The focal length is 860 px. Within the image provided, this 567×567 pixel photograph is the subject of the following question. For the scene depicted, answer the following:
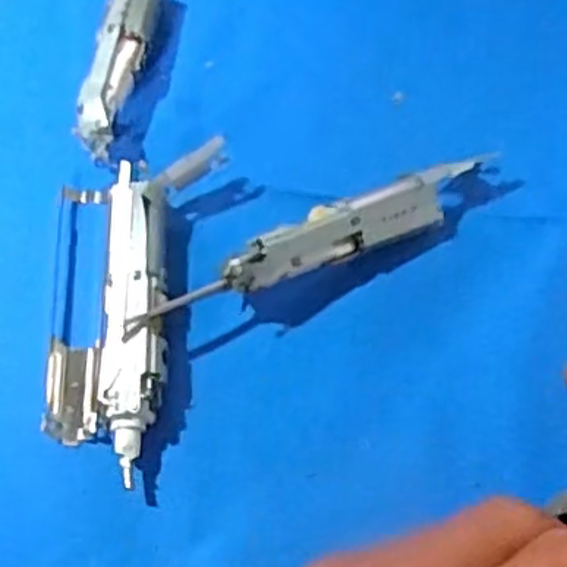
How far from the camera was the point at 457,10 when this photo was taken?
0.358 meters

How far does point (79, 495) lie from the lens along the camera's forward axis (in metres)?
0.275

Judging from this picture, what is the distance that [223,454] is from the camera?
0.928 feet

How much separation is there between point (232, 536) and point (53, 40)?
0.206 m

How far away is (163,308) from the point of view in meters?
0.285

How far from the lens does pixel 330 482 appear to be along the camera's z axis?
0.284 m

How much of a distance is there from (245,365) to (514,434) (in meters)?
0.094

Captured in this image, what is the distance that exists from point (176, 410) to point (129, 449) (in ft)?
0.074

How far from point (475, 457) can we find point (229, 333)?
94 mm

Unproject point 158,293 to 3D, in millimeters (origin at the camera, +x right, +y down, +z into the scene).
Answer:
(-42, 3, 287)

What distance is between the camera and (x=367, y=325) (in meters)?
0.302

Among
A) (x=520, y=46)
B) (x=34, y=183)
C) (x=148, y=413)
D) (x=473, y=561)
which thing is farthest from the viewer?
(x=520, y=46)

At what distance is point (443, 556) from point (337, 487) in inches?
3.20

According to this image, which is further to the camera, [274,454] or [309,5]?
[309,5]

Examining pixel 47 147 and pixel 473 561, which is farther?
pixel 47 147

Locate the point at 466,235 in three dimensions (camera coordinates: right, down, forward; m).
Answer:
(0.066, -0.017, 0.315)

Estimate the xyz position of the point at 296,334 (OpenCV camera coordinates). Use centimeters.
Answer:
(0.5, 1.8, 29.9)

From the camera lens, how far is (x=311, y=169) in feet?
1.080

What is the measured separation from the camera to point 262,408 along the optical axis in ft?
0.951

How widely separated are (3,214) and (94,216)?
0.033 metres

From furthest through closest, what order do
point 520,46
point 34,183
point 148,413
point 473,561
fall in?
1. point 520,46
2. point 34,183
3. point 148,413
4. point 473,561

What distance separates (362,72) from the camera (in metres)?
0.346

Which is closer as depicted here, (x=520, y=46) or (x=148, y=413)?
(x=148, y=413)
